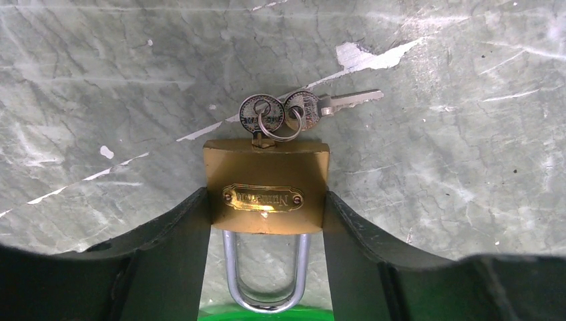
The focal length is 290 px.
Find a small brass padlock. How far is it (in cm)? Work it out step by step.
Location: (265, 177)
Endpoints: (207, 184), (326, 189)
Size in the image = sqrt((326 - 207)^2 + (189 - 184)^2) = 119 px
Real size ≈ 5.6 cm
Depth = focal length * real size / size in the image = 290 * 5.6 / 119 = 13.6 cm
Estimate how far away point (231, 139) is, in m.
0.139
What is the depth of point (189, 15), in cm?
11.6
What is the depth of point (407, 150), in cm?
14.0
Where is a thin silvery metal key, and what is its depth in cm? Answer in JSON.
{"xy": [321, 106], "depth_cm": 12.9}
